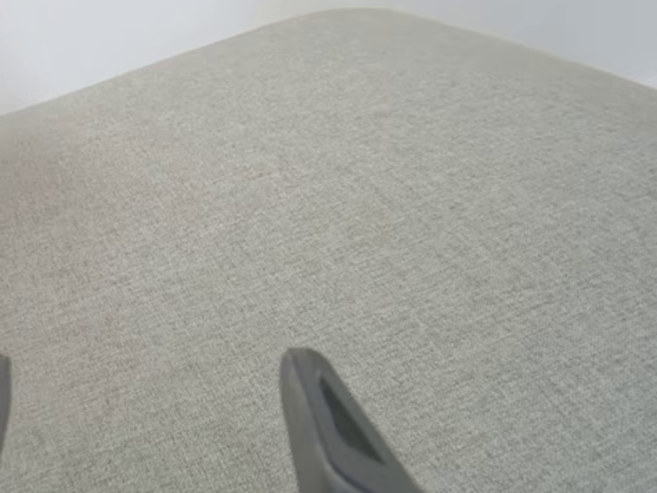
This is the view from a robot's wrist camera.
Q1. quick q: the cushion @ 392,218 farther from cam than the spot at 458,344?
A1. Yes.

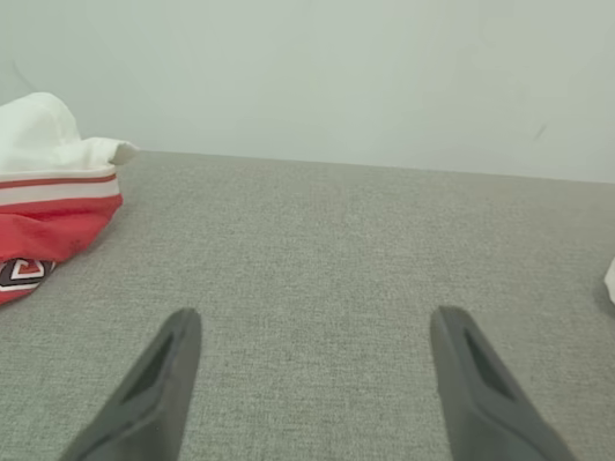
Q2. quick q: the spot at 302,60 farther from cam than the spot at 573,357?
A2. Yes.

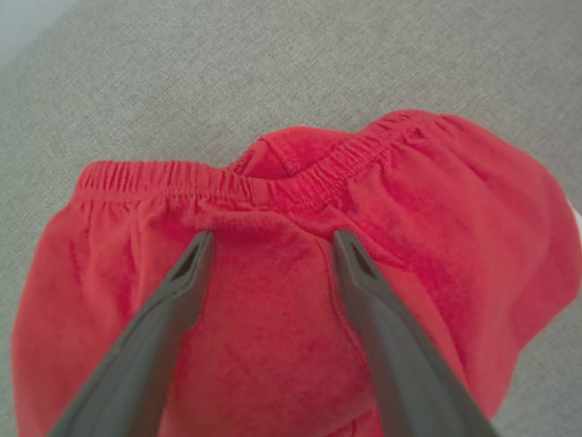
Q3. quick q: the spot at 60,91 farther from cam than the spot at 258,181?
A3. Yes.

